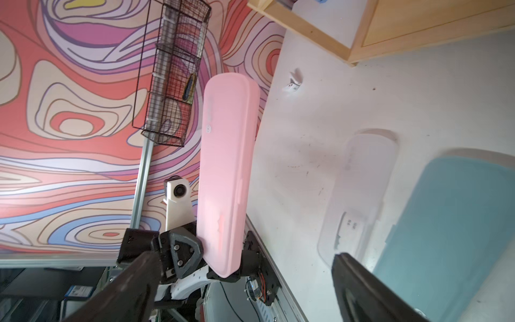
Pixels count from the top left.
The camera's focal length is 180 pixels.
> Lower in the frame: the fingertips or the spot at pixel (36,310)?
In the frame, the spot at pixel (36,310) appears lower than the fingertips.
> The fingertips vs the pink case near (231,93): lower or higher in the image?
In the image, the fingertips appear lower than the pink case near (231,93).
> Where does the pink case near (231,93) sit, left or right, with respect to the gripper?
Horizontally, the pink case near (231,93) is offset from the gripper to the left.
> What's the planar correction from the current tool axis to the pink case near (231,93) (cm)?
The alignment correction needed for the pink case near (231,93) in the tool frame is 1.9 cm to the left and 6.3 cm up.
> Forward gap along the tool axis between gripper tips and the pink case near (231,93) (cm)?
Along where the gripper points, the separation between its tips and the pink case near (231,93) is 13.0 cm.
